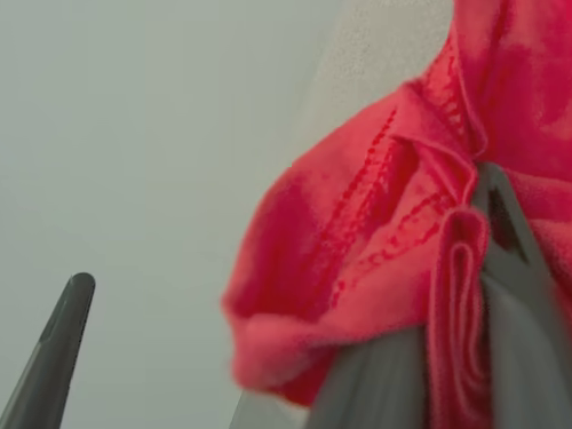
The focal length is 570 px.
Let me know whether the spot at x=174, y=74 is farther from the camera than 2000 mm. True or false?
False

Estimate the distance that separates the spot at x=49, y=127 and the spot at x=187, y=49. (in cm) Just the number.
26.1

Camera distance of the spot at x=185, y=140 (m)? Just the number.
1.061

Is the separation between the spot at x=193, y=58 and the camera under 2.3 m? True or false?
True

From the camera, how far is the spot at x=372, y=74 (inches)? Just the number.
16.8

